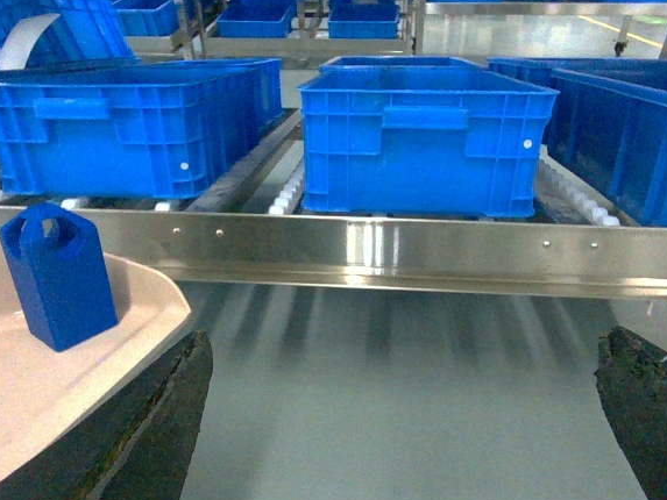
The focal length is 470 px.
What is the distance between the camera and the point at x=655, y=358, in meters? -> 0.082 m.
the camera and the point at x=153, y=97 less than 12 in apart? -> No.
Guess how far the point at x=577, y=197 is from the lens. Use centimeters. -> 66.7 cm.
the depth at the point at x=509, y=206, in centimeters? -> 62.4 cm.
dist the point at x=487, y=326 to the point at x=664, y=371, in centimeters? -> 91.6 cm.
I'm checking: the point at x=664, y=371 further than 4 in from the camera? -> No.
